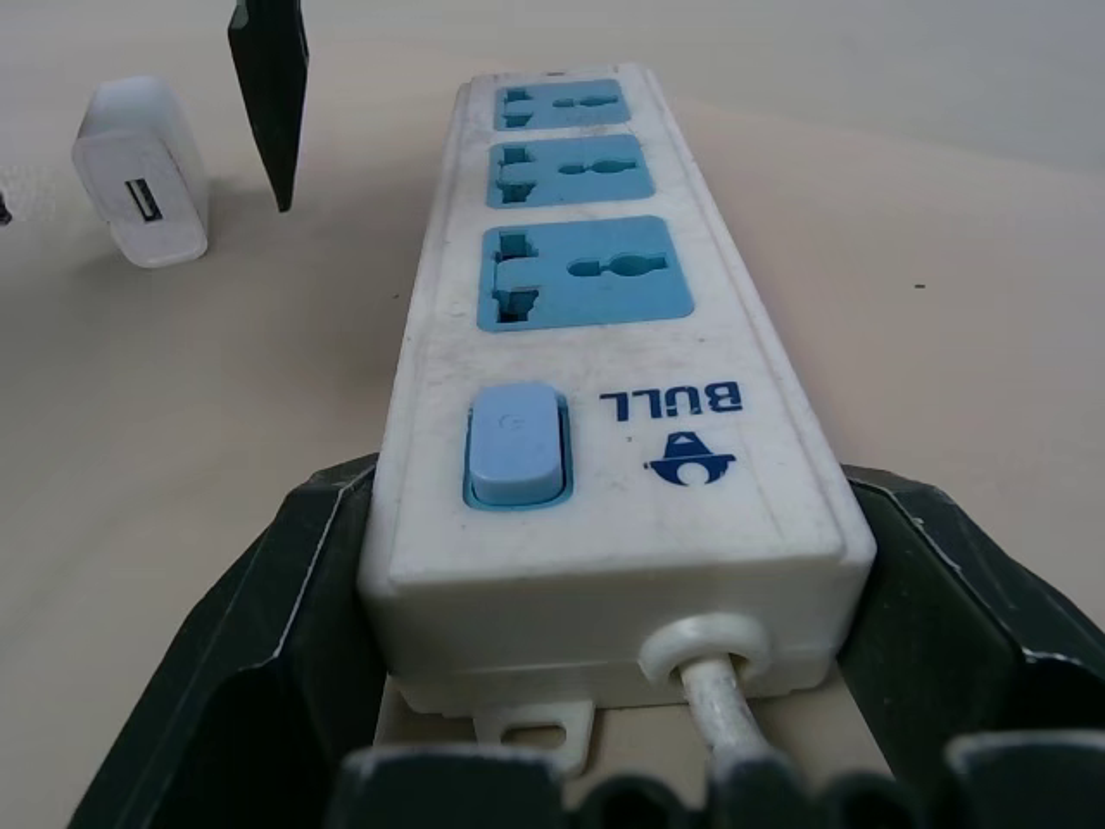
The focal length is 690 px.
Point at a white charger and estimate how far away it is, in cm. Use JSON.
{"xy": [135, 156], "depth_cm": 18.1}
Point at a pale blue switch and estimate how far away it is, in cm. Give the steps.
Pixel: (515, 449)
Opposite edges: (470, 444), (561, 444)
Size in pixels = 561 - 470 = 91 px
Real size ≈ 1.1 cm
Depth = focal length * real size / size in pixels = 690 * 1.1 / 91 = 8.3 cm
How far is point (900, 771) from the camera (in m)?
0.070
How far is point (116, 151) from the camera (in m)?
0.179
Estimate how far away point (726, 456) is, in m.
0.080
